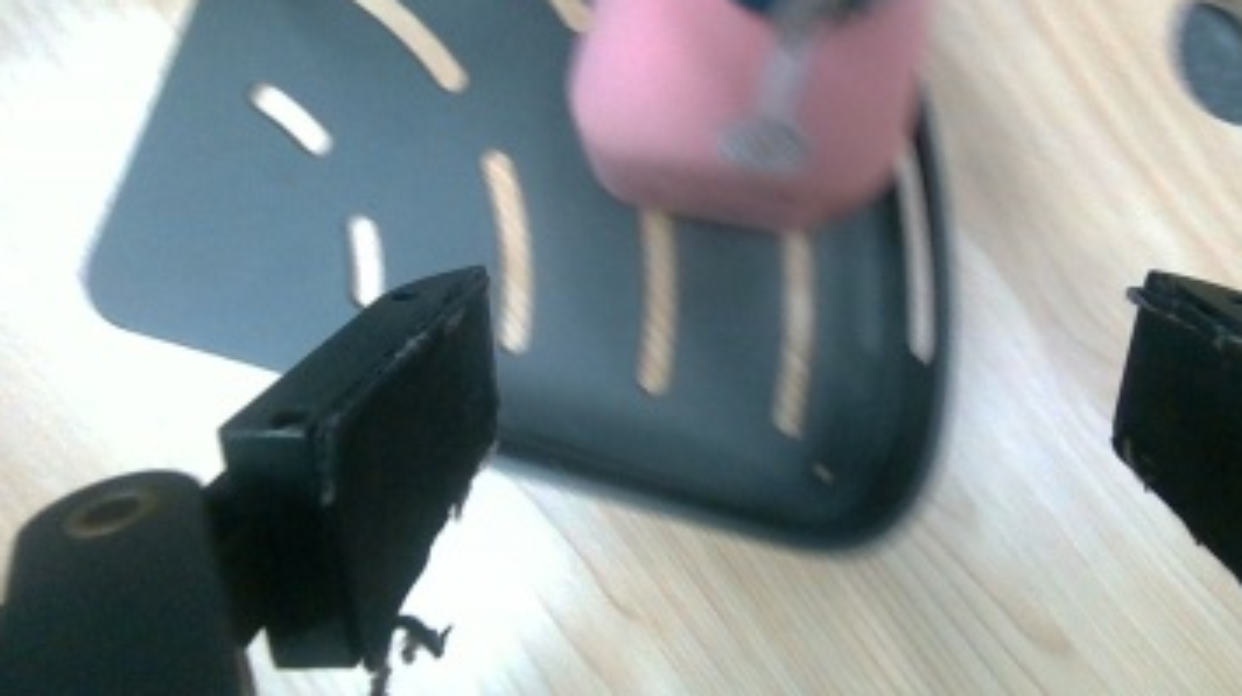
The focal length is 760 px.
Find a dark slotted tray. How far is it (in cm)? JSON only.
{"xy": [218, 267], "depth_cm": 20.3}
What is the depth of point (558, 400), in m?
0.211
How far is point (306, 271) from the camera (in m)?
0.206
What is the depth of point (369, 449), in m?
0.066
